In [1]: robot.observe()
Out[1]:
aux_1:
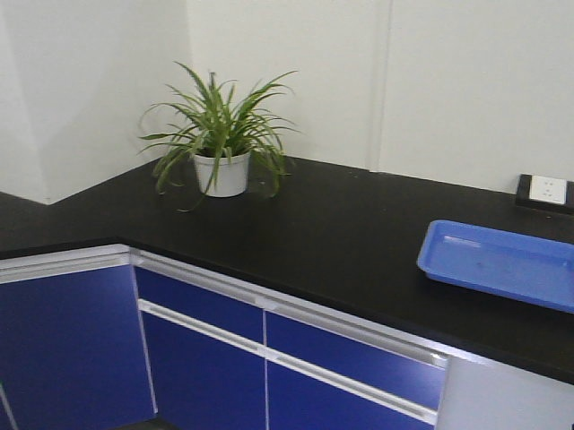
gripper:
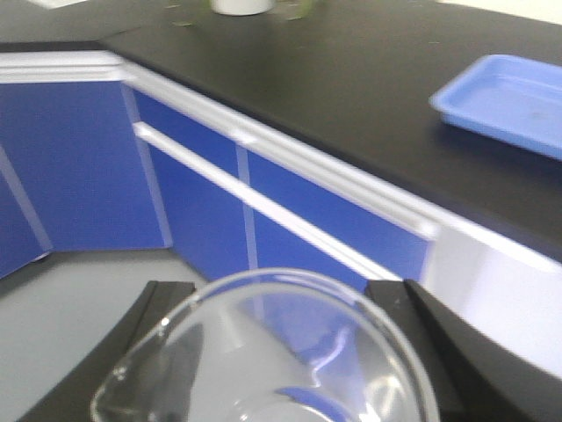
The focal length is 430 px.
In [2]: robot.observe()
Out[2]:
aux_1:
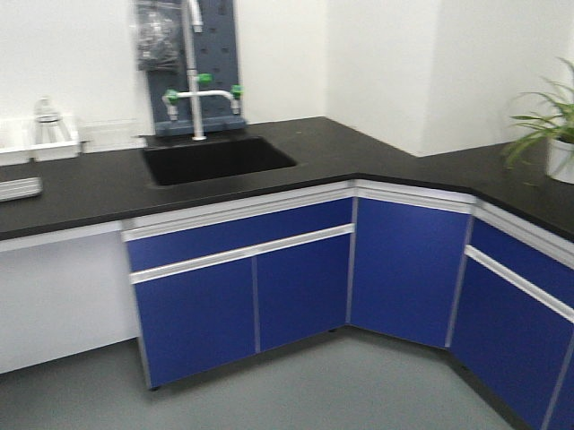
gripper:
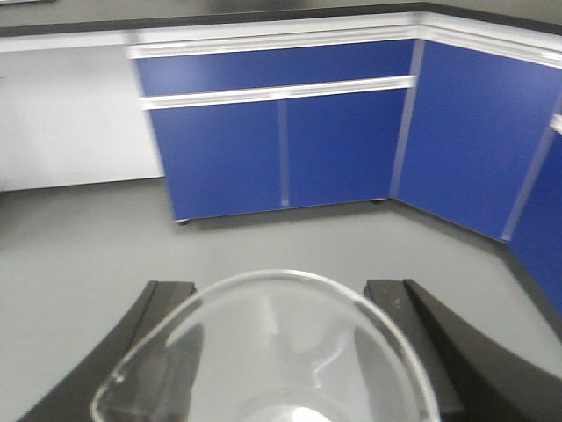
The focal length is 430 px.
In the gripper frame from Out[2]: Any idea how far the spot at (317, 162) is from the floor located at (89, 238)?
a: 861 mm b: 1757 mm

a

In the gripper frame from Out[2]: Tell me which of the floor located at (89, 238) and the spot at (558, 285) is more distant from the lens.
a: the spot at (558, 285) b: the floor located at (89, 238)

b

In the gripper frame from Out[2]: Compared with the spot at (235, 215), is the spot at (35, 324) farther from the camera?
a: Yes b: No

b

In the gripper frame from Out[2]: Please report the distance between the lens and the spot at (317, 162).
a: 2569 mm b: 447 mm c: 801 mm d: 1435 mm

d

